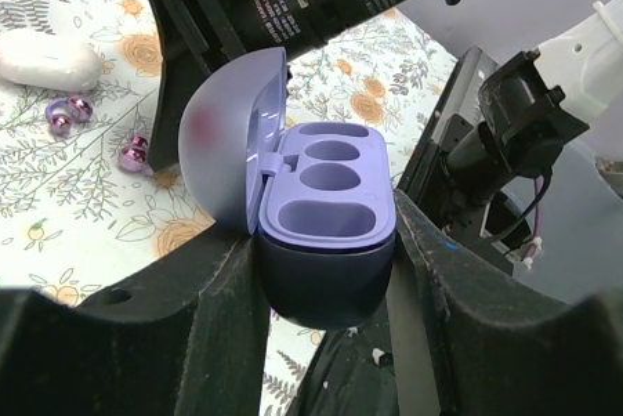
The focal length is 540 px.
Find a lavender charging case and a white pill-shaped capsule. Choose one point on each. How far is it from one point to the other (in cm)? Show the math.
Lavender charging case: at (307, 187), depth: about 11.8 cm
White pill-shaped capsule: at (31, 58), depth: about 34.8 cm
Offset in the image plane: about 20.0 cm
Depth offset = 34.8 - 11.8 = 23.0 cm
Straight-line distance = sqrt(offset in the image plane^2 + depth offset^2) = sqrt(20.0^2 + 23.0^2) = 30.5 cm
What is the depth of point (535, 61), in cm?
45.1
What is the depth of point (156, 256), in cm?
33.6
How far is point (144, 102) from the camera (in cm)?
40.5
